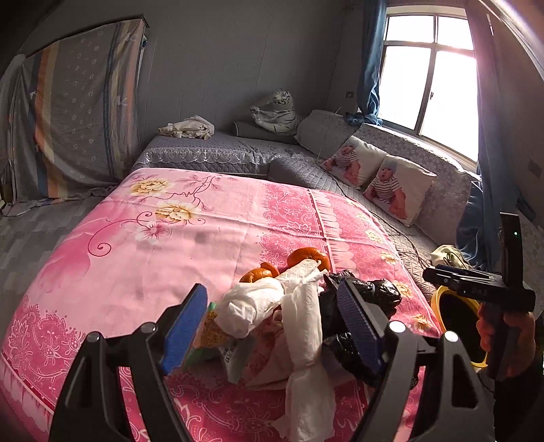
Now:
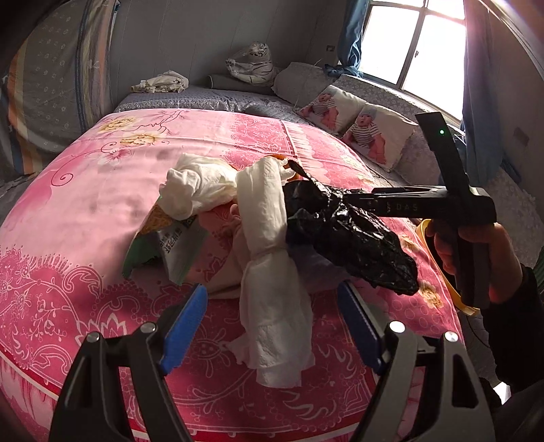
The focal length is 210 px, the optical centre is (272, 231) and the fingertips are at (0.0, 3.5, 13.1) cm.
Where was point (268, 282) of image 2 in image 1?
[307, 389]
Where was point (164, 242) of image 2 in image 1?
[224, 356]
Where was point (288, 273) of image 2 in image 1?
[321, 382]
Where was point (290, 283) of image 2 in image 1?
[322, 388]
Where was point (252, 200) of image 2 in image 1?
[296, 327]
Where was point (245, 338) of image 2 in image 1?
[287, 422]
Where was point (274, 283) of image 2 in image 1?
[311, 389]
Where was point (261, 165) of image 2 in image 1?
[304, 292]
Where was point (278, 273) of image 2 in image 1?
[314, 383]
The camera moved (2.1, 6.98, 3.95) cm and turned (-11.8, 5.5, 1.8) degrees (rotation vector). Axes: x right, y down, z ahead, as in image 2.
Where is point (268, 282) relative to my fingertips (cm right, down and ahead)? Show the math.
Same point in image 1: (307, 389)
Lens distortion: too large to triangulate
Estimated depth ~ 12.2 cm
Right of the camera = (x - centre x) * depth / focal length = (268 - 272) * 12.2 / 210 = -0.2 cm
Down from the camera = (y - centre y) * depth / focal length = (282 - 231) * 12.2 / 210 = 3.0 cm
From the fingertips = (right, down, depth) - fingertips = (-0.2, 3.0, 12.2) - (0.0, 3.5, 13.1) = (-0.2, -0.5, -0.9) cm
Would closing now pinch that exact spot? yes
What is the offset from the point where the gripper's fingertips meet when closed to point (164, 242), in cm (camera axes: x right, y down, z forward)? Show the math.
Same point in image 1: (224, 356)
Lens distortion: too large to triangulate
Estimated depth ~ 13.5 cm
Right of the camera ~ -7.7 cm
Down from the camera ~ 0.8 cm
From the fingertips = (right, down, depth) - fingertips = (-7.7, 0.8, 13.5) - (0.0, 3.5, 13.1) = (-7.7, -2.7, 0.4) cm
Would closing now pinch that exact spot? no
